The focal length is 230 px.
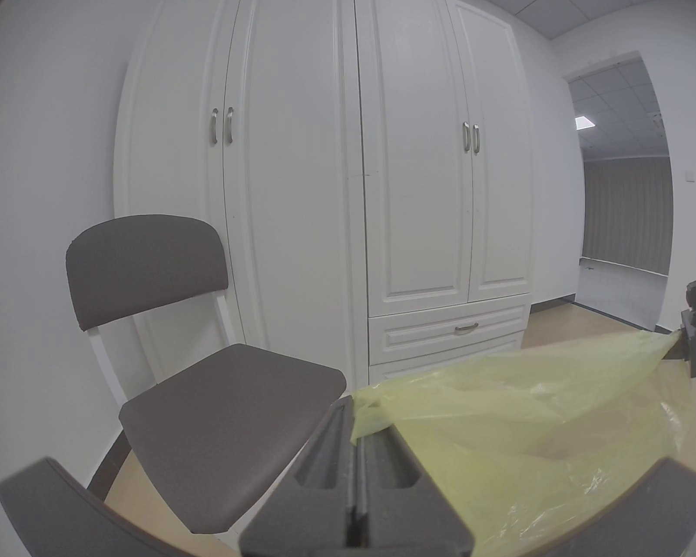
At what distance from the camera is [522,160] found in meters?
0.71

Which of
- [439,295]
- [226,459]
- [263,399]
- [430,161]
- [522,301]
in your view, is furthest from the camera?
[522,301]

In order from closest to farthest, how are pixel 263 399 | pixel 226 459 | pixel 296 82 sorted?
1. pixel 226 459
2. pixel 263 399
3. pixel 296 82

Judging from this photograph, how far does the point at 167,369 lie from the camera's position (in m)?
0.63

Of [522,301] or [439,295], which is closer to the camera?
[439,295]

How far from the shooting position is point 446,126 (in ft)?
2.08

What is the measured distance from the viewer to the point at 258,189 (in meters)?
0.58

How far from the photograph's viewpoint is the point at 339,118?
0.58 m

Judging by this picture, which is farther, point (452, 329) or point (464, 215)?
point (452, 329)

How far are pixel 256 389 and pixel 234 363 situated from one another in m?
0.13

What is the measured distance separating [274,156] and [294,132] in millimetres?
89

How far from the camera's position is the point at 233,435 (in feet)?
0.92

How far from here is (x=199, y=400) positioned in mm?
352

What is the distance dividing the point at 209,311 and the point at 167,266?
0.23 meters

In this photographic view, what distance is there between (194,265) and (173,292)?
0.09 meters

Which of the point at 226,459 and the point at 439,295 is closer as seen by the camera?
the point at 226,459

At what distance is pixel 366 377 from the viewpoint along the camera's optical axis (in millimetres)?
776

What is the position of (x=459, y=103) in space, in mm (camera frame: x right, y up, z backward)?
(386, 618, -620)

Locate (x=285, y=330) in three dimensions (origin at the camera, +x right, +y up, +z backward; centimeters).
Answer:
(-19.6, -16.1, -68.3)

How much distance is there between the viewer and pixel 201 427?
11.32 inches

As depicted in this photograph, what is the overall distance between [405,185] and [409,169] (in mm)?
52

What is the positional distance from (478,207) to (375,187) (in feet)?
1.28

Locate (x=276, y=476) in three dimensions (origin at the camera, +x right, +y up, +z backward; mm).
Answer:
(-100, -269, -236)
